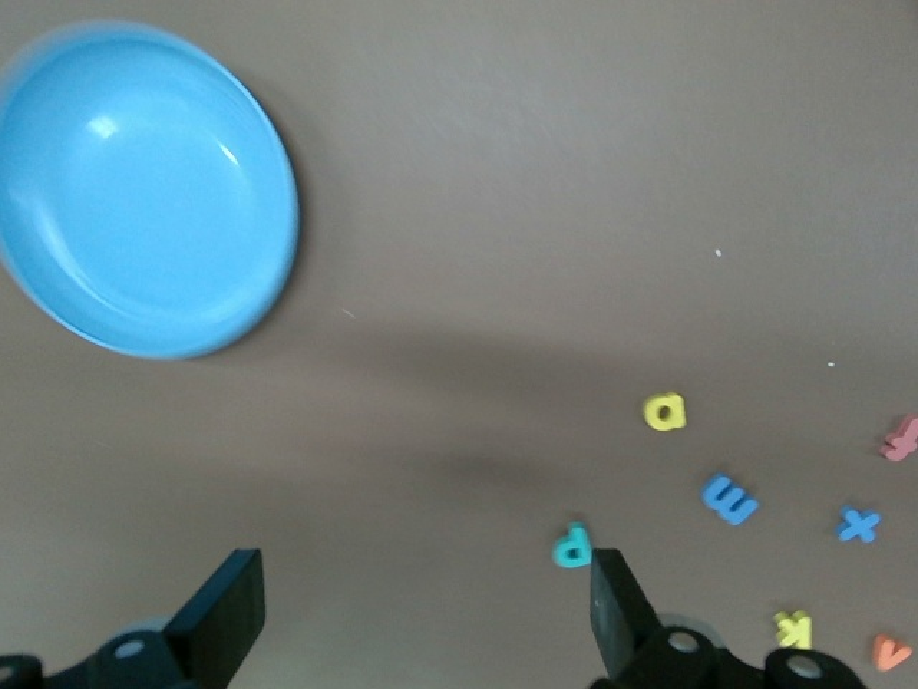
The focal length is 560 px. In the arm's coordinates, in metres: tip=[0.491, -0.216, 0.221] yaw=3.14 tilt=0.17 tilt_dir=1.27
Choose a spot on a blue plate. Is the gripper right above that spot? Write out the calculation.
Blue plate: at (148, 190)
Going straight down, the gripper lands at: (465, 358)
Gap right in the image ≈ -0.203 m
Gap up in the image ≈ 0.117 m
Image right, in the arm's axes = (cos(yaw), sin(yaw)) = (cos(3.14), sin(3.14)) = (-1.000, 0.002)
Image up, in the arm's axes = (-sin(yaw), cos(yaw)) = (-0.002, -1.000)
Move = gap right × image right + gap up × image up = -0.203 × (-1.000, 0.002) + 0.117 × (-0.002, -1.000) = (0.203, -0.117) m
Target = tip + move = (0.491, -0.216) + (0.203, -0.117) = (0.694, -0.333) m
Length of the move = √(0.203² + (-0.117)²) = 0.234 m
Lined up (within 0.02 m)? 0.234 ≥ 0.02, so no
